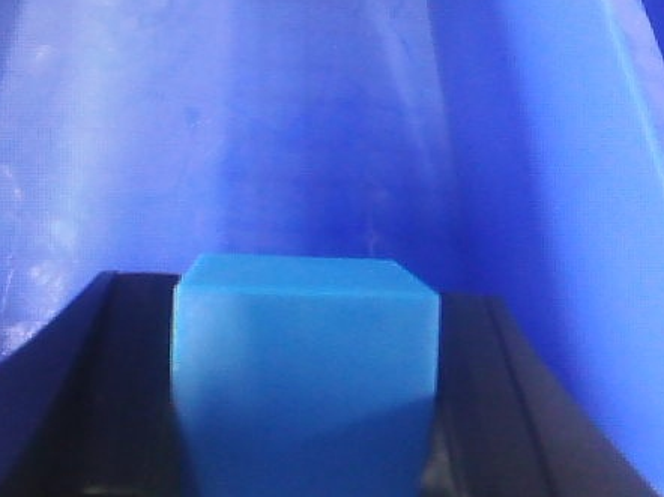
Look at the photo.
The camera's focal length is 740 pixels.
Compare the depth of the large blue bin at (227, 107) and the sky-blue block at (304, 370); which is closer to the camera?
1) the sky-blue block
2) the large blue bin

1

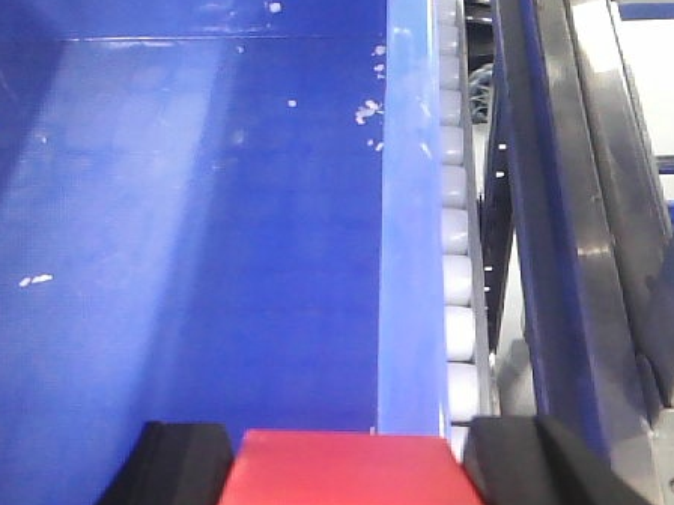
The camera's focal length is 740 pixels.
Compare the depth of the spot at (248, 256) and the spot at (300, 119); which is closer to the camera?
1) the spot at (248, 256)
2) the spot at (300, 119)

1

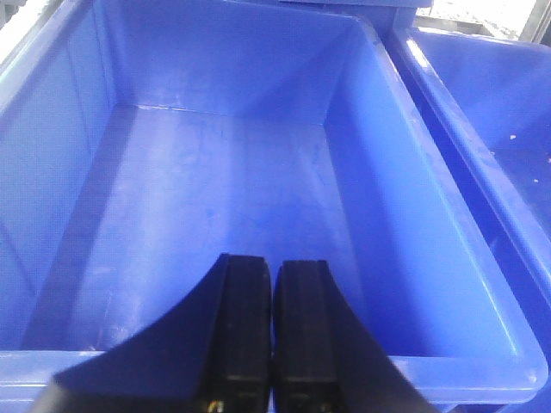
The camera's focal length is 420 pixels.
Compare the depth of the empty blue bin at (257, 181) and the spot at (451, 351); which is closer to the camera?
1) the empty blue bin at (257, 181)
2) the spot at (451, 351)

2

